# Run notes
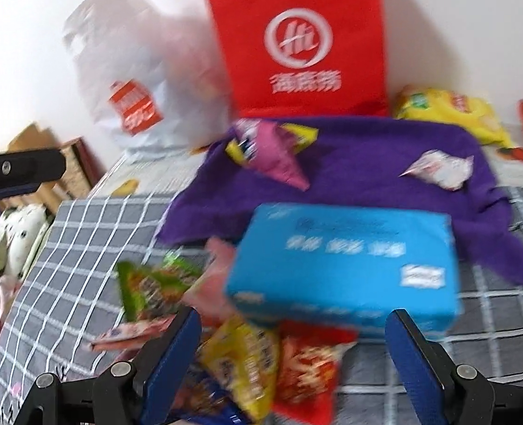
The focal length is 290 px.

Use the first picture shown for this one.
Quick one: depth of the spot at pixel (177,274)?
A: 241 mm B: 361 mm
A: 241 mm
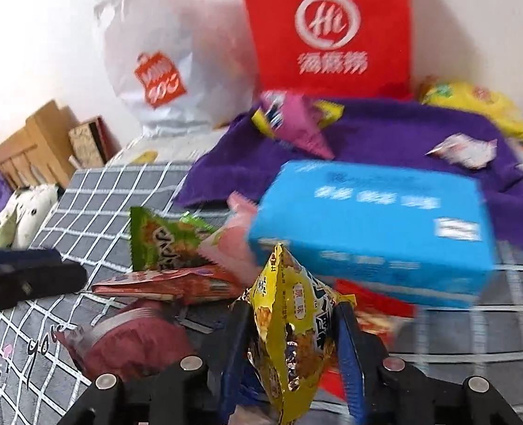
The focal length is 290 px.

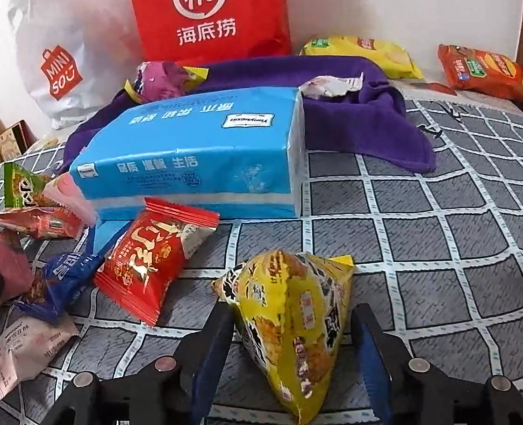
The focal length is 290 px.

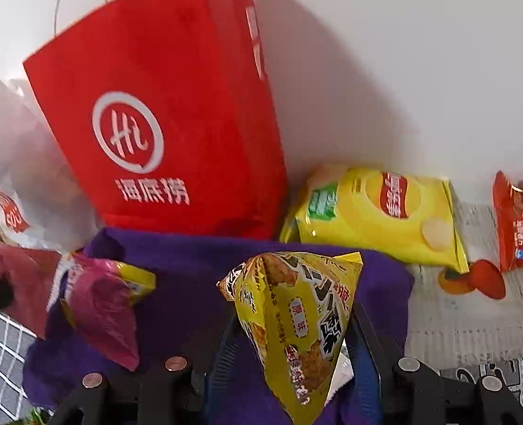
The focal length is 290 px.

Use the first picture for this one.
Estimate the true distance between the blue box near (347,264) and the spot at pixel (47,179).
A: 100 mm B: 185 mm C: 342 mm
B: 185 mm
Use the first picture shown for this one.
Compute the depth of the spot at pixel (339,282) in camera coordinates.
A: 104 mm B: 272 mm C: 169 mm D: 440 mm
C: 169 mm
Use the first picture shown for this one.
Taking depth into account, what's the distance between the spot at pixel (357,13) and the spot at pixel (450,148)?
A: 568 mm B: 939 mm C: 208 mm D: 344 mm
C: 208 mm
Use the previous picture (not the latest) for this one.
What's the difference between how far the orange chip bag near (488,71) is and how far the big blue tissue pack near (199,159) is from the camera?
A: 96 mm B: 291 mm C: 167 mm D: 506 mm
C: 167 mm
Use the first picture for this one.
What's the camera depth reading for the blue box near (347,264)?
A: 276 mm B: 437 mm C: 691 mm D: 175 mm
D: 175 mm
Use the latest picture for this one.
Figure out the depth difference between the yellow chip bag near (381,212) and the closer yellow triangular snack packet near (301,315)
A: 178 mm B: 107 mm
A: 178 mm
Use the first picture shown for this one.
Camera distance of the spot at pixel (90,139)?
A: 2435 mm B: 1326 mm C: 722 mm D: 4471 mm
C: 722 mm
